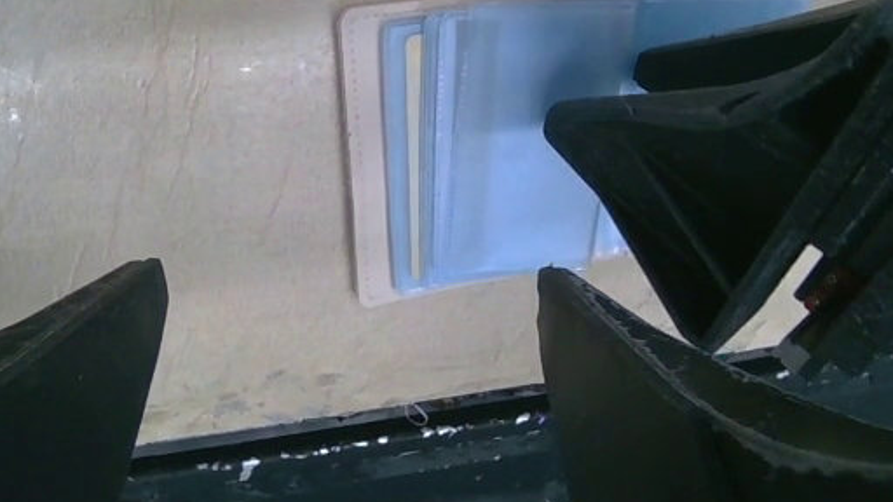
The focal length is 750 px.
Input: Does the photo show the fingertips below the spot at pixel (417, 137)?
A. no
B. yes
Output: B. yes
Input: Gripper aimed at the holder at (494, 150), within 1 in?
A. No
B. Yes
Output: A. No
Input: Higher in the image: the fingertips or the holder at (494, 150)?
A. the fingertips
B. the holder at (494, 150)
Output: B. the holder at (494, 150)
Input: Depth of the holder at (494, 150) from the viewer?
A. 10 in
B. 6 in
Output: A. 10 in
